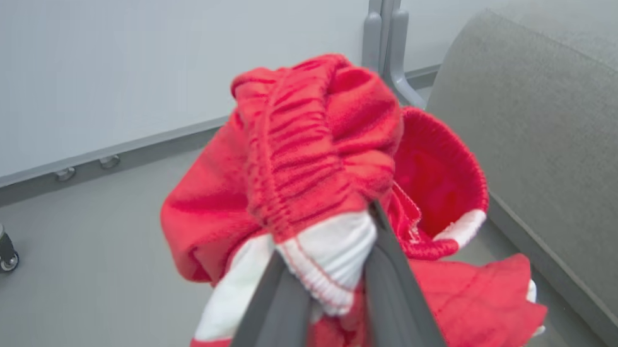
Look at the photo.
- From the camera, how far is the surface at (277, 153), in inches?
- 2.9in
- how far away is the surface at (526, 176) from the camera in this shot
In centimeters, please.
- 38.3cm
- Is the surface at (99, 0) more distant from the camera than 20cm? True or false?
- true
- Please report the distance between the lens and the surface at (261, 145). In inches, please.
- 3.0in
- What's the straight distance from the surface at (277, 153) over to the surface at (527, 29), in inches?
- 17.4in
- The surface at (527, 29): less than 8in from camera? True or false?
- false
